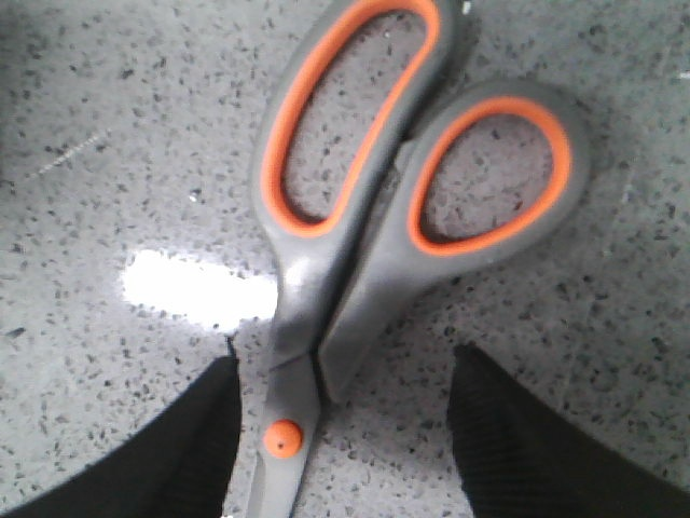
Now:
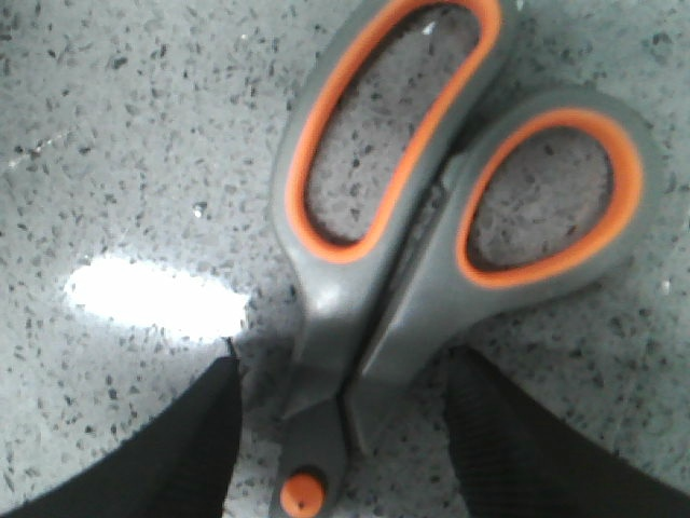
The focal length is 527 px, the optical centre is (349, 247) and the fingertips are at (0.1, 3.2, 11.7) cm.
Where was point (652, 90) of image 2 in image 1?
[590, 76]
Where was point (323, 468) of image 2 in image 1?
[300, 418]
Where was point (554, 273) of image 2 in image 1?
[495, 243]
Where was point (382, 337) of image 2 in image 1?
[347, 301]
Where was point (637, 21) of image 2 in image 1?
[575, 15]
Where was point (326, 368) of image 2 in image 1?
[299, 329]
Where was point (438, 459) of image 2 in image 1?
[404, 410]
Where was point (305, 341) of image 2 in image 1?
[282, 306]
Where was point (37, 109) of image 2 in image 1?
[62, 115]
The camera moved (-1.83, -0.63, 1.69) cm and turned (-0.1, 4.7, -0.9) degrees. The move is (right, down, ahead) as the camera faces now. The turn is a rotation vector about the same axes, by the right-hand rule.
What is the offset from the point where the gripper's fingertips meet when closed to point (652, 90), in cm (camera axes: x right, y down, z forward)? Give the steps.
Match in image 1: (590, 76)
Lens distortion: small
Corrected for the turn = (590, 76) rotated by (0.1, -4.7, 0.9) degrees = (542, 84)
Shift in x = 542 − 652 = -110 px
Pixels from centre = 542 − 349 = 193 px
Depth = (focal length × move right − pixels from centre × move ahead) / shift = (527 × (-1.83) − 193 × 1.69) / (-110) = (-964.41 − 326.17) / (-110) = -1290.58 / (-110) = 11.7 cm
Right of the camera = (x − centre x) × depth / focal length = (652 − 349) × 11.7 / 527 = 6.7 cm
Down from the camera = (y − centre y) × depth / focal length = (90 − 247) × 11.7 / 527 = -3.5 cm
From the fingertips = (right, down, depth) − fingertips = (6.7, -3.5, 11.7) − (0.1, 3.2, 11.7) = (6.6, -6.7, 0.0) cm
Between the fingers? no
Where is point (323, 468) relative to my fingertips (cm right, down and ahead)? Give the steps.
Match in image 1: (300, 418)
Lens distortion: small
Corrected for the turn = (300, 418) rotated by (0.1, -4.7, 0.9) degrees = (253, 418)
Shift in x = 253 − 323 = -70 px
Pixels from centre = 253 − 349 = -96 px
Depth = (focal length × move right − pixels from centre × move ahead) / shift = (527 × (-1.83) − (-96) × 1.69) / (-70) = (-964.41 − (-162.24)) / (-70) = -802.17 / (-70) = 11.5 cm
Right of the camera = (x − centre x) × depth / focal length = (323 − 349) × 11.5 / 527 = -0.6 cm
Down from the camera = (y − centre y) × depth / focal length = (468 − 247) × 11.5 / 527 = 4.8 cm
From the fingertips = (right, down, depth) − fingertips = (-0.6, 4.8, 11.5) − (0.1, 3.2, 11.7) = (-0.7, 1.6, -0.2) cm
Between the fingers? maybe
